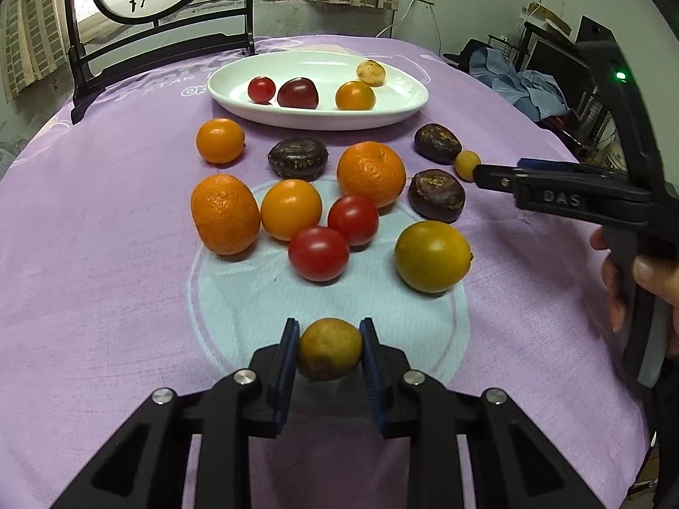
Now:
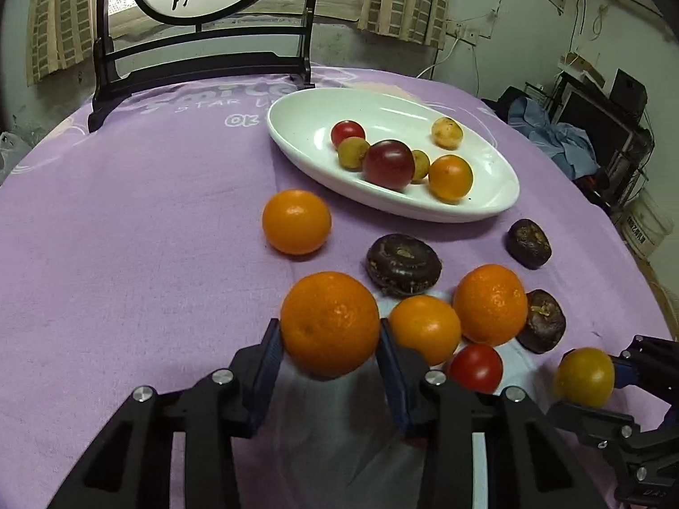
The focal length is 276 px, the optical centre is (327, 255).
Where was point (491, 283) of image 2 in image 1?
[358, 151]
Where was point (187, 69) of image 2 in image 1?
[150, 59]
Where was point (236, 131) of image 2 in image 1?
[190, 99]
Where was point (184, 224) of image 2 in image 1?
[147, 161]
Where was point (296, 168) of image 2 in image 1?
[229, 113]
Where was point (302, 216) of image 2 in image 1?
[221, 134]
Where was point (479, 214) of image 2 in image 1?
[367, 115]
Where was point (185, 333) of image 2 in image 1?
[142, 220]
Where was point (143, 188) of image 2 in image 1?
[119, 148]
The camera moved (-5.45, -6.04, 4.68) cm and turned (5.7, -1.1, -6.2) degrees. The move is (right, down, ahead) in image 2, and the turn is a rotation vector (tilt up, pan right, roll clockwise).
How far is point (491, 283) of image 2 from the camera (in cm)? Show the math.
Same point in image 1: (358, 151)
Lens distortion: too large to triangulate
Depth by eye ≈ 12.2 cm
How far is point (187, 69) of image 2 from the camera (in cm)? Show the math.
Same point in image 1: (150, 59)
Lens distortion: too large to triangulate
Depth by eye ≈ 31.9 cm
